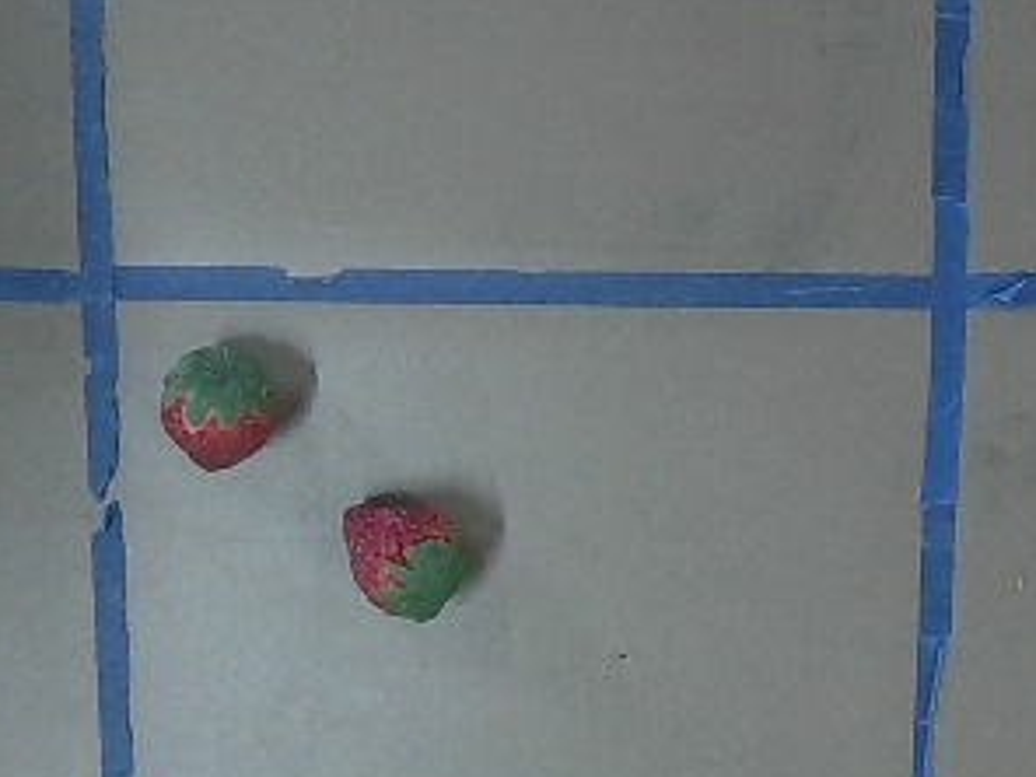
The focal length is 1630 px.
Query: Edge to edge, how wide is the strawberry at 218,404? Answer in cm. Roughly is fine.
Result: About 3 centimetres across.
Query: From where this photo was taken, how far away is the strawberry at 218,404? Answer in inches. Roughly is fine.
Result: Roughly 17 inches from the viewpoint.
